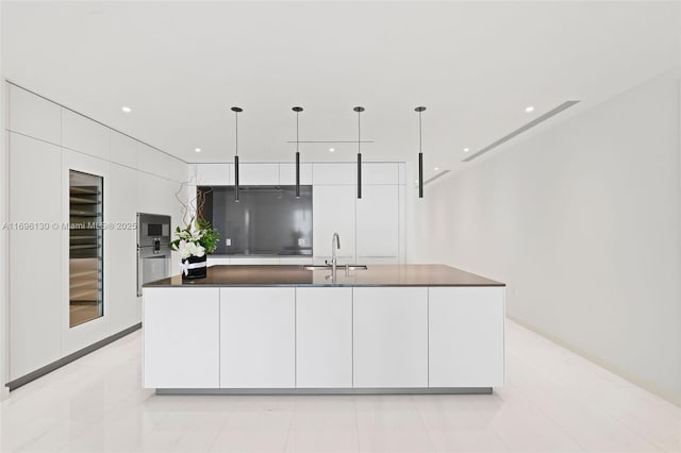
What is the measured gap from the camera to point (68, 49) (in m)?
2.32

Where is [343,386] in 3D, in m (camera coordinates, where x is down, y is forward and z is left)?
(1.22, 2.76, -0.02)

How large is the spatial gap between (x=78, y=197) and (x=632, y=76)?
4936mm

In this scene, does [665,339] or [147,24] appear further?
[665,339]

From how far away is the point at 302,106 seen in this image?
335 cm

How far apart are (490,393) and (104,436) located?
2.67m

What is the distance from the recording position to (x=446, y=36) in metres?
2.18

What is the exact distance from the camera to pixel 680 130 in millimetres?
2600

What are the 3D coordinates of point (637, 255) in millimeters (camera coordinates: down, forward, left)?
(239, 2955, -2428)

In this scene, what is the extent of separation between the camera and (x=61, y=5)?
1896 mm

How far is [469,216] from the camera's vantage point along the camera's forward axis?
261 inches

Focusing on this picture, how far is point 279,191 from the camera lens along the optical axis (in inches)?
241

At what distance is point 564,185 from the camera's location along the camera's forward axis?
3.88 meters

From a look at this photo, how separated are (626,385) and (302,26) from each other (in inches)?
143

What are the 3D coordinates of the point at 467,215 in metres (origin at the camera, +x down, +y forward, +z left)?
(-0.21, 6.75, -2.37)

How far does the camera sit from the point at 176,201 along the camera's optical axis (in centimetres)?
552

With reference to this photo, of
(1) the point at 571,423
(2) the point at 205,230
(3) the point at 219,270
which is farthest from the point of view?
(3) the point at 219,270

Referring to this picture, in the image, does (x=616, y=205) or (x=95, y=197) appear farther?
(x=95, y=197)

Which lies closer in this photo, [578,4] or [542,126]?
[578,4]

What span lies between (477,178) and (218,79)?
476cm

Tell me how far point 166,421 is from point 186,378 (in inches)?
14.5

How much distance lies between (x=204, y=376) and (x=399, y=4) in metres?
2.80

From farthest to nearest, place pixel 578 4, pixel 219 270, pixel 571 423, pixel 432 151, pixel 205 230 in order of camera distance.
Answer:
pixel 432 151
pixel 219 270
pixel 205 230
pixel 571 423
pixel 578 4
